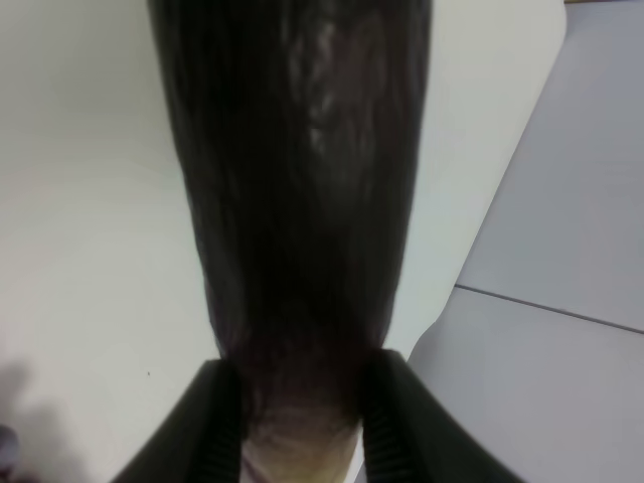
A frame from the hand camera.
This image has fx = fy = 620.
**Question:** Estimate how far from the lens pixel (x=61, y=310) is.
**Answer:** Approximately 12.1 in

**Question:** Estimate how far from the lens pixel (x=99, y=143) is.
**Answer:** Approximately 12.1 in

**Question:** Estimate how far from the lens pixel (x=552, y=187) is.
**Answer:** Approximately 25.4 in

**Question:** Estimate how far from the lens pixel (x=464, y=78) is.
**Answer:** Approximately 22.2 in

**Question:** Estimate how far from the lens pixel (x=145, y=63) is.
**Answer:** Approximately 12.6 in

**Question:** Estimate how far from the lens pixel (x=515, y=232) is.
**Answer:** Approximately 25.7 in

